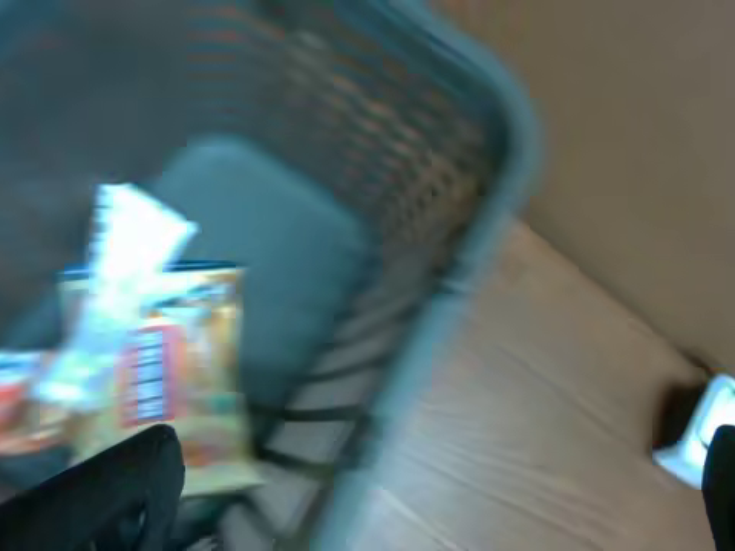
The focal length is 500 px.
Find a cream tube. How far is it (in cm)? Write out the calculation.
Pixel: (144, 234)
Edges: (42, 400), (154, 199)
Span in pixels = sqrt((154 - 42)^2 + (400 - 199)^2) = 230 px
True span: about 19.1 cm
Distance from the camera = focal length * true span / span in pixels = 500 * 19.1 / 230 = 41.5 cm
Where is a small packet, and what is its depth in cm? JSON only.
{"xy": [172, 384], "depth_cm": 41.8}
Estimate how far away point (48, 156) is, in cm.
34.6
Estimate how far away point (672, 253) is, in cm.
59.4
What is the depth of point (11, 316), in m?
0.394
